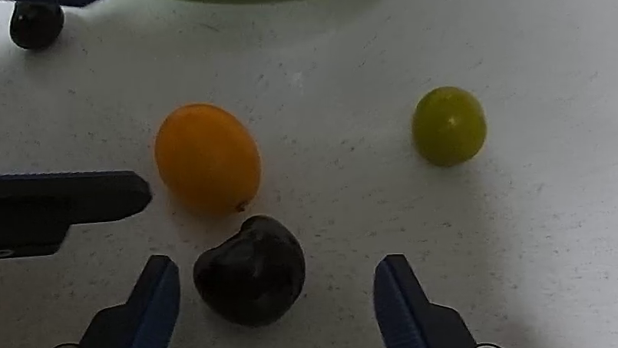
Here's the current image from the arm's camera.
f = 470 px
<question>In the horizontal range covered by the green fruit at pixel column 449, row 126 and the dark fruit at pixel column 248, row 270, is the green fruit at pixel column 449, row 126 at the left or right end?
Options: right | left</question>
<answer>right</answer>
<question>Setting something down next to the green fruit at pixel column 449, row 126 but not between the dark fruit at pixel column 248, row 270 and the green fruit at pixel column 449, row 126, which side of the green fruit at pixel column 449, row 126 should it go, left or right?
Options: right | left</question>
<answer>right</answer>
<question>In pixel coordinates where y counts downward from the top row, which of the dark fruit at pixel column 248, row 270 or the green fruit at pixel column 449, row 126 has the larger y value?
Options: the dark fruit | the green fruit</question>
<answer>the dark fruit</answer>
